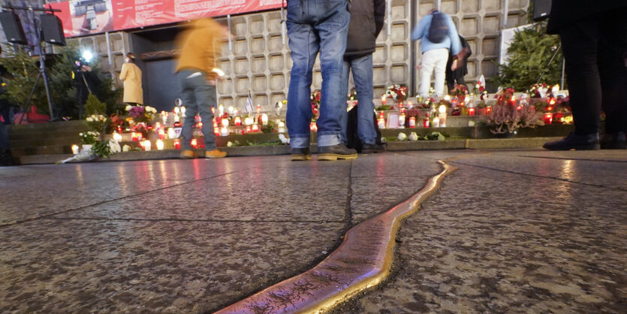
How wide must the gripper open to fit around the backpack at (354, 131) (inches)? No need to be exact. 11 inches
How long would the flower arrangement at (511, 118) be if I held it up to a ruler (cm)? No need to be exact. 51 centimetres
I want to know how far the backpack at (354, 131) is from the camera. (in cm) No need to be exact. 292 centimetres
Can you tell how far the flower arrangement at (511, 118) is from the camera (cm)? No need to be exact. 355 centimetres
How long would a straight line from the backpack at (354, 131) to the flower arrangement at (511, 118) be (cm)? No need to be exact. 177 centimetres
